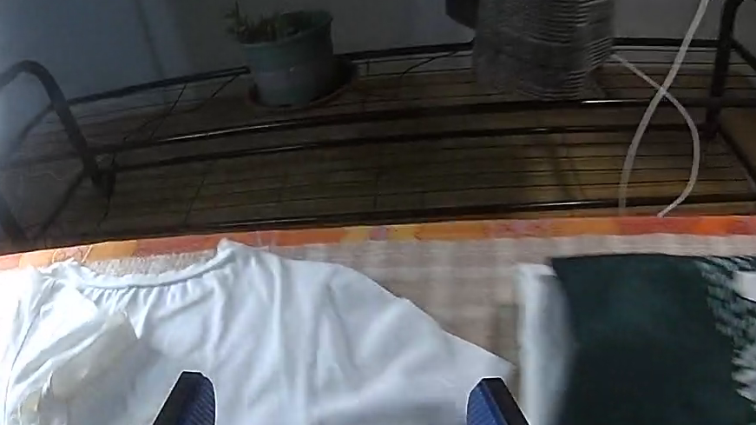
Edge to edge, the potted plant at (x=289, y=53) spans 134 millimeters.
